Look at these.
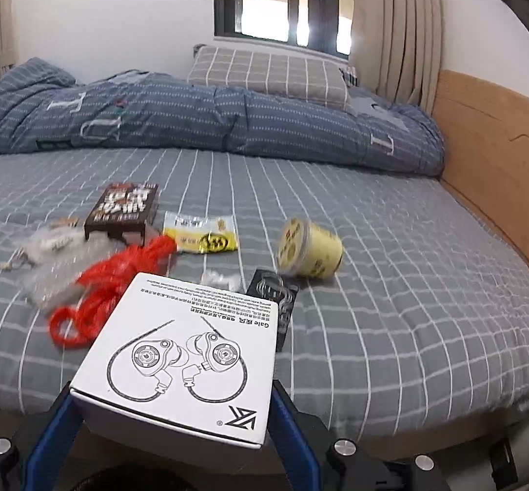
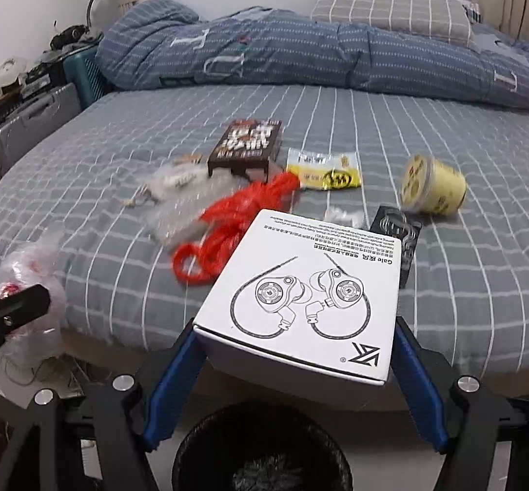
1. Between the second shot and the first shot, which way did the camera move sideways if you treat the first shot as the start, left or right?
Left
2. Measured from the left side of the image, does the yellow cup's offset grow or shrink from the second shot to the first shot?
Shrink
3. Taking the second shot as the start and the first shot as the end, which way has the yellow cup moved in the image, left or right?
Left
